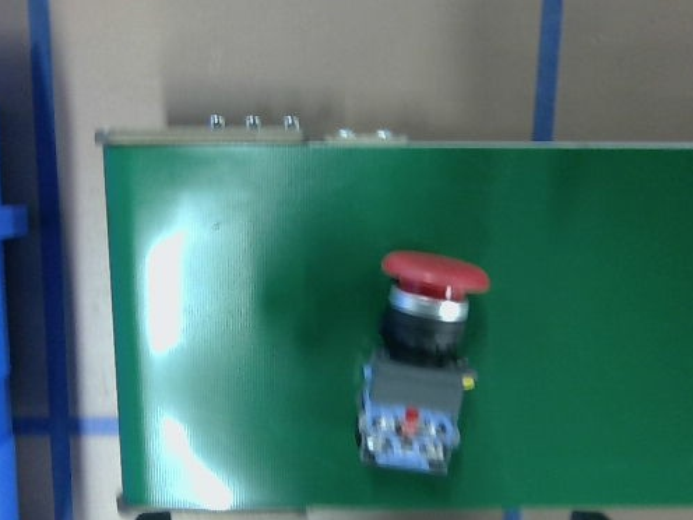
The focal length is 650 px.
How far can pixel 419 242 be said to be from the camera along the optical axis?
25.6 centimetres

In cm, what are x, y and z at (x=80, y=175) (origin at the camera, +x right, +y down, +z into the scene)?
(-13.0, -4.1, 31.5)

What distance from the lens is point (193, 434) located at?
260 millimetres

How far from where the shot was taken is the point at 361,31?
311 millimetres

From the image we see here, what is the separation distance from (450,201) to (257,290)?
0.272 feet

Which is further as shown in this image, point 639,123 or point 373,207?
point 639,123

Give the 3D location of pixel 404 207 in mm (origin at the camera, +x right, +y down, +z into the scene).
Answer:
(22, -20, 254)

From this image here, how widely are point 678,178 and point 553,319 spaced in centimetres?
7.2

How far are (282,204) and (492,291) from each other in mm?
90

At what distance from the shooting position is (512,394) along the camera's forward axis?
264 millimetres

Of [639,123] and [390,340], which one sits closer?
[390,340]

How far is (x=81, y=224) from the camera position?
31.8 cm

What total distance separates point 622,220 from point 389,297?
0.096 metres

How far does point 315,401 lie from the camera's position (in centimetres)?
26.1

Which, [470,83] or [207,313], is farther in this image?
[470,83]

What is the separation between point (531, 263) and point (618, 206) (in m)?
0.040

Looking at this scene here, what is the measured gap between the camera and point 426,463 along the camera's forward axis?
0.844ft

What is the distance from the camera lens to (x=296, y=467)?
26.3 cm

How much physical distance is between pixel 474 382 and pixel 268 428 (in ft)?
0.281

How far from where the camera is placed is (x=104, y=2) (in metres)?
0.305

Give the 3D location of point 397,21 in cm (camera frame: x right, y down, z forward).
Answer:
(2.4, -11.2, 31.1)
